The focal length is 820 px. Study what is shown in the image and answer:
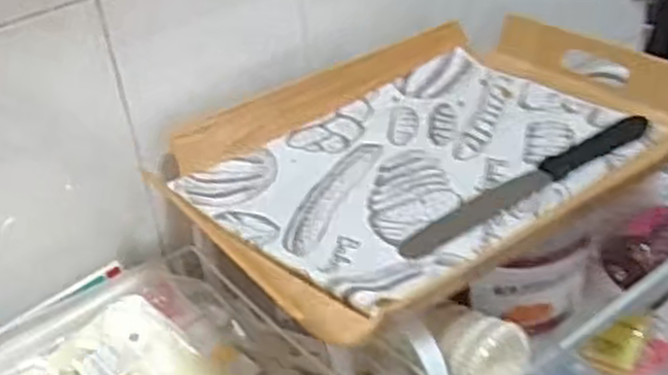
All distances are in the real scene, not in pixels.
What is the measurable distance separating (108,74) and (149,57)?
40mm

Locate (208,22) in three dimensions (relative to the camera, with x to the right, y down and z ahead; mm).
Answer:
(-113, -150, 744)

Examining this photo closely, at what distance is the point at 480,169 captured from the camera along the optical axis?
27.12 inches

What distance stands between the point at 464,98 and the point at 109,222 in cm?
35.5

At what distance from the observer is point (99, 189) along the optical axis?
2.361 feet

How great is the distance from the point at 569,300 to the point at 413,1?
378 mm

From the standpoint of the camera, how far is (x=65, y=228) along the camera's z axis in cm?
71.5

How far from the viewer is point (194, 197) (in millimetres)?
697

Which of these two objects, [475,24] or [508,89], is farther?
[475,24]

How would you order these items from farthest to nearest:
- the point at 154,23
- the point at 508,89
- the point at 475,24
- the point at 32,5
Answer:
1. the point at 475,24
2. the point at 508,89
3. the point at 154,23
4. the point at 32,5

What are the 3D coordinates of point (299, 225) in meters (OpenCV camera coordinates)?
(-0.027, 0.030, 0.651)

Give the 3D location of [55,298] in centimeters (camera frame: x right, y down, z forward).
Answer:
(-24.6, 9.8, 72.2)

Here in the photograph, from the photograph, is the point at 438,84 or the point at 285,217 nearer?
the point at 285,217

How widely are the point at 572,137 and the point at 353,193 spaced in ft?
0.653

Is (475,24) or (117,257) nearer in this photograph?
(117,257)

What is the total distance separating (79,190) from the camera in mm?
712

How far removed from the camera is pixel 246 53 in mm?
785

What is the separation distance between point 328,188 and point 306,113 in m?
0.127

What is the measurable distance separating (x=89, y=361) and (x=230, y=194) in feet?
0.590

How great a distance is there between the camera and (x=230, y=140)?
760 millimetres

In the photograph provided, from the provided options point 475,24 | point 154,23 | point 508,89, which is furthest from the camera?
point 475,24

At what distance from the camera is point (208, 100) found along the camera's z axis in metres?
0.769

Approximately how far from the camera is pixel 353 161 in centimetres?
72.7
